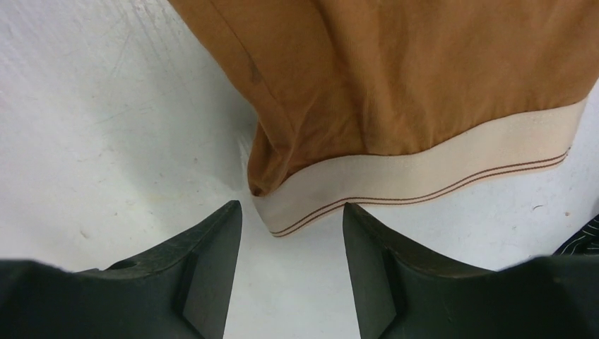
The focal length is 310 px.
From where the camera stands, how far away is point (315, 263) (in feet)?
0.651

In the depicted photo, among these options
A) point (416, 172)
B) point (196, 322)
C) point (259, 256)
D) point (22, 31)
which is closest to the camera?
point (196, 322)

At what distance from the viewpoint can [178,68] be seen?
11.9 centimetres

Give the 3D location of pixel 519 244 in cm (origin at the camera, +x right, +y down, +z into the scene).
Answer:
(16.1, 5.4, 21.9)

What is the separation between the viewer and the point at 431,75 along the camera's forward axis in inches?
4.91

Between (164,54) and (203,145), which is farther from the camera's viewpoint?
(203,145)

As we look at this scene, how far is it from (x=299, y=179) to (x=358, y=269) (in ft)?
0.161

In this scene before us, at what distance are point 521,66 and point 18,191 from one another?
0.760 feet

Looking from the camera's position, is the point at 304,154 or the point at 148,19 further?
the point at 304,154

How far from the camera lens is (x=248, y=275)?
196 millimetres

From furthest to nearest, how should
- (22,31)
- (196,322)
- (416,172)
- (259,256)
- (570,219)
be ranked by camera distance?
(570,219)
(259,256)
(416,172)
(22,31)
(196,322)

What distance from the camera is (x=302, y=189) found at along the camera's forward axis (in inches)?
5.71

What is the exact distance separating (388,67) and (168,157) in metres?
0.103

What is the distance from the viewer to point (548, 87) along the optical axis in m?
0.136

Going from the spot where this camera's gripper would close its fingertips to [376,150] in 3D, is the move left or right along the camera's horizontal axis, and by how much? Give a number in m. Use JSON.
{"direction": "right", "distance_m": 0.038}

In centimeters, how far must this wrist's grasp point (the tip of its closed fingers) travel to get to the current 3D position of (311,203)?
1.0

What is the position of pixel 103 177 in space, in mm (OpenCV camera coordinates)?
(-90, 4, 141)

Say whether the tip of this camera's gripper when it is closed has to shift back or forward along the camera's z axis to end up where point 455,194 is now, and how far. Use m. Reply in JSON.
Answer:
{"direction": "forward", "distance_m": 0.032}

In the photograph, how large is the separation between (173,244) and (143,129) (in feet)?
0.209

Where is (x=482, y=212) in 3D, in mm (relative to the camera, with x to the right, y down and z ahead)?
(118, 27, 193)

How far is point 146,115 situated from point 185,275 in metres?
0.082

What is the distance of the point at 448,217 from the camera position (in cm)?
19.2

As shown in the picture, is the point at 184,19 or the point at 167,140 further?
the point at 167,140

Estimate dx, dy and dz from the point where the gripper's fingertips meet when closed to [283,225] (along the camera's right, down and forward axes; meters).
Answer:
(-0.004, 0.010, 0.002)

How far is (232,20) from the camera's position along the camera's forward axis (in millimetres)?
100

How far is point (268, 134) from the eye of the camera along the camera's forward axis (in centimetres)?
11.7

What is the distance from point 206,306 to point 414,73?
4.43 inches
